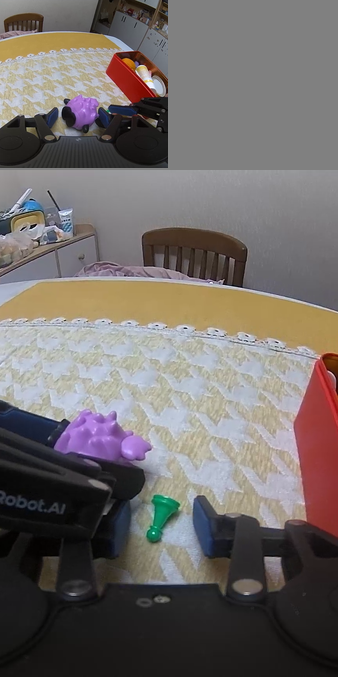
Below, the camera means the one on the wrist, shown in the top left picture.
Looking at the red box at (124, 80) and the purple spiky toy at (82, 111), the camera sits closer to the purple spiky toy.
Looking at the spot at (121, 30) and the spot at (34, 56), the camera sits closer to the spot at (34, 56).
Looking at the wooden chair at (23, 17) and the spot at (55, 8), the camera sits closer to the wooden chair at (23, 17).
Looking at the spot at (151, 74) and the spot at (56, 13), the camera sits closer to the spot at (151, 74).
Looking at the spot at (51, 42) and the spot at (69, 3), the camera sits closer to the spot at (51, 42).
A string stretched from the wooden chair at (23, 17) to the red box at (124, 80) would measure 99 cm.
